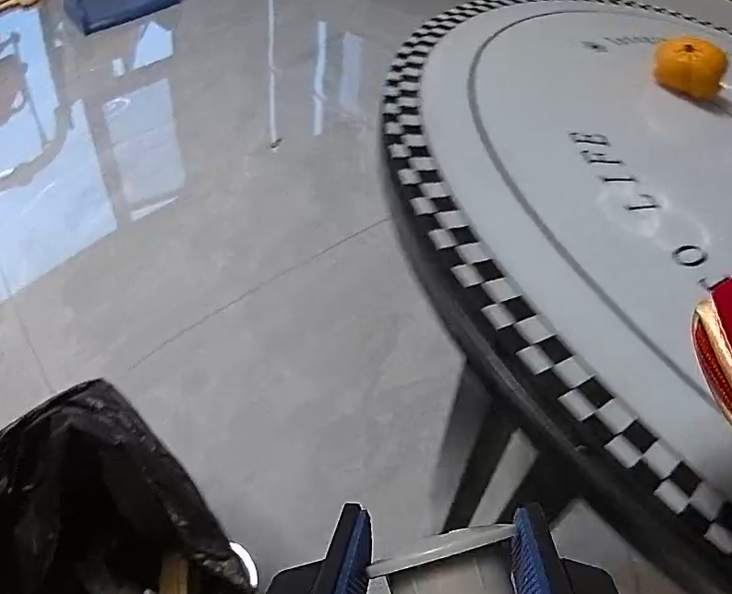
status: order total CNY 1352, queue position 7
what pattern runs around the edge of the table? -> a black and white checkered pattern
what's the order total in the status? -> CNY 1352
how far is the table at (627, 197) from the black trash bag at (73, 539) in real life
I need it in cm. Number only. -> 48.8
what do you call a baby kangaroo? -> a joey
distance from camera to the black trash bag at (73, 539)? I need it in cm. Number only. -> 41.4
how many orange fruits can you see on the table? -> just one
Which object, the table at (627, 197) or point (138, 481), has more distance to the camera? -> point (138, 481)
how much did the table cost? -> i can't tell the table's price from a photo.
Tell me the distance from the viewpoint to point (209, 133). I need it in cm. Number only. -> 108.5
